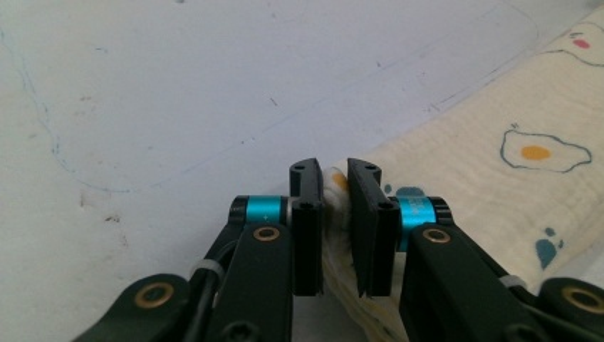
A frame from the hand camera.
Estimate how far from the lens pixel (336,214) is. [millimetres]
Approximately 92 millimetres.

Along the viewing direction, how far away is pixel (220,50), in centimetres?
About 16.9 centimetres.

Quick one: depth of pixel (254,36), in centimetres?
Roughly 17.8 centimetres.

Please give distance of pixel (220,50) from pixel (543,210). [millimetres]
163 millimetres

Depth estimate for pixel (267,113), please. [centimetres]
About 14.9 centimetres from the camera.

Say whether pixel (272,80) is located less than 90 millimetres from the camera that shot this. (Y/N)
N

